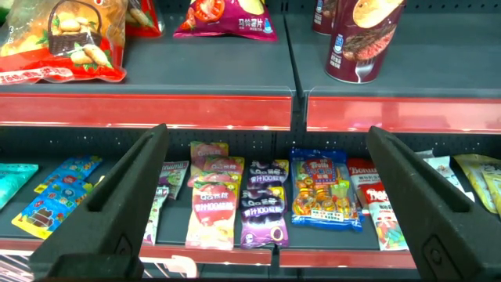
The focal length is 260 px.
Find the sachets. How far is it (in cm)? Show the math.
Position in the image: (326, 192)
Edge pixels: (292, 190), (351, 190)
Apparent size = 351 − 292 = 59 px
Actual size ≈ 15.1 cm
Depth = focal length × actual size ÷ apparent size = 260 × 15.1 ÷ 59 = 66.5 cm
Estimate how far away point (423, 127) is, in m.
0.301
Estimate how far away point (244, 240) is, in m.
0.584
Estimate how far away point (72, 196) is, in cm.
68.1
